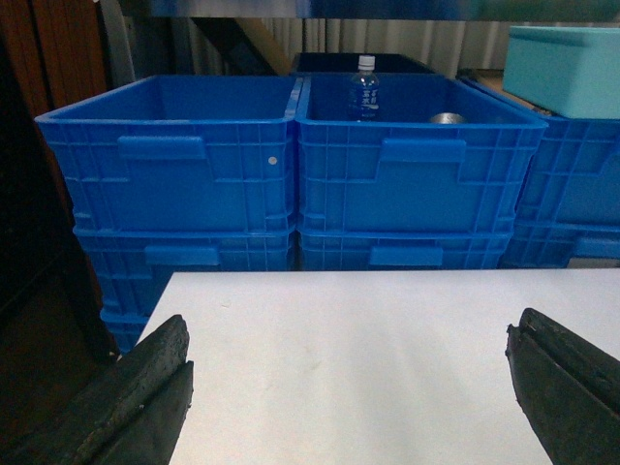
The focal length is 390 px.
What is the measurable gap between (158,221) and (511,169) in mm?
471

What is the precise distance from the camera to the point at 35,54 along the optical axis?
753 mm

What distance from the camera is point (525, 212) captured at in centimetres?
57.8

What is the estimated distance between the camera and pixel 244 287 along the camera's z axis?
0.525 meters

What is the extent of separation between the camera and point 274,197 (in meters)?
0.517

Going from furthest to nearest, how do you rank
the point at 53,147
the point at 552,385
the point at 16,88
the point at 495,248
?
the point at 16,88 → the point at 495,248 → the point at 53,147 → the point at 552,385

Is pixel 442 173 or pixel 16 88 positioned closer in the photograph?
pixel 442 173

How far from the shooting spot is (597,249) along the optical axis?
23.09 inches

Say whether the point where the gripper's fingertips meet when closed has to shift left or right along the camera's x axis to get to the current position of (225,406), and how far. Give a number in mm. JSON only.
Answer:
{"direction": "left", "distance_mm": 96}

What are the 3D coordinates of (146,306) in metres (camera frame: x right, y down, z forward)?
(-0.267, 0.102, 0.610)

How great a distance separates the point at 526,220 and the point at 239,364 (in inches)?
18.06

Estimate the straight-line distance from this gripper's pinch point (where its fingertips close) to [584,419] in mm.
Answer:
51

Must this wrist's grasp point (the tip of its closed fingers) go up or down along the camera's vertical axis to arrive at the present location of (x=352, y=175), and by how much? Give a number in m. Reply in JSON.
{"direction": "up", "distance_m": 0.107}

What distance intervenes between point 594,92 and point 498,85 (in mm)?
285

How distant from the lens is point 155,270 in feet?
1.853

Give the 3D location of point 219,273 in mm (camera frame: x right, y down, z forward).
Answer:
(-139, 46, 551)

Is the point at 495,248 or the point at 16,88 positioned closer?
the point at 495,248

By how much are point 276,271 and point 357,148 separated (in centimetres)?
21.3

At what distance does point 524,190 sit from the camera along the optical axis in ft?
1.857

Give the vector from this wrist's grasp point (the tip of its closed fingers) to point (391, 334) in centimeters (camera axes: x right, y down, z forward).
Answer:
(7.6, 8.6, 35.5)

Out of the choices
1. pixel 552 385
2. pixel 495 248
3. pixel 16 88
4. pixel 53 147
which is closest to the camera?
pixel 552 385

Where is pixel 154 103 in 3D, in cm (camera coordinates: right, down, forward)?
(-32.6, -27.6, 77.9)

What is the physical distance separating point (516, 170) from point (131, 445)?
540 mm

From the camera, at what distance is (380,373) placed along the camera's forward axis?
405 mm

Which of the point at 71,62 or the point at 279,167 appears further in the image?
the point at 71,62

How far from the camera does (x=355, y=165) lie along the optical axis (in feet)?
1.633

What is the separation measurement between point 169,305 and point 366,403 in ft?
0.892
